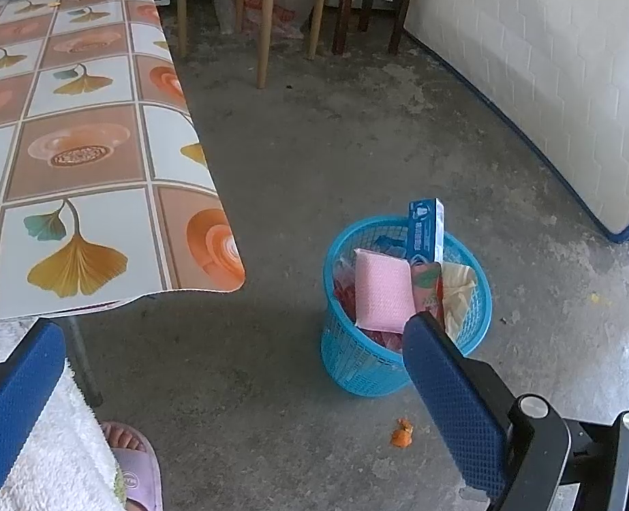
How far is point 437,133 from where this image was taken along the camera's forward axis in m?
1.190

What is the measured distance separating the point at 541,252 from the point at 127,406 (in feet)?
3.159

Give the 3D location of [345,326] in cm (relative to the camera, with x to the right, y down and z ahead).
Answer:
(3.7, 8.3, 48.7)

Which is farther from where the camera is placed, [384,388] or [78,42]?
[384,388]

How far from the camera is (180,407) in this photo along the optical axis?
0.577 metres

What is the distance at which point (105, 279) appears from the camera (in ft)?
0.585

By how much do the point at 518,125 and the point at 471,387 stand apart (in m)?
1.450

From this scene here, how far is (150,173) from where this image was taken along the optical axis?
230mm

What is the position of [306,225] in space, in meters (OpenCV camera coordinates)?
(-0.017, -0.062, 0.860)

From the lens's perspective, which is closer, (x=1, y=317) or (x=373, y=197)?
(x=1, y=317)

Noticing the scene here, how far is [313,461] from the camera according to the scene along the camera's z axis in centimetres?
57.1

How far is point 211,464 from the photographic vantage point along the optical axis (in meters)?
0.536

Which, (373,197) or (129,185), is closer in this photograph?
(129,185)

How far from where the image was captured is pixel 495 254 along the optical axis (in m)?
0.910

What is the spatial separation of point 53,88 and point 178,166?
154mm

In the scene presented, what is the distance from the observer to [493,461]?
2.75 inches

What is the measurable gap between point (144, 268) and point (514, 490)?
0.581ft
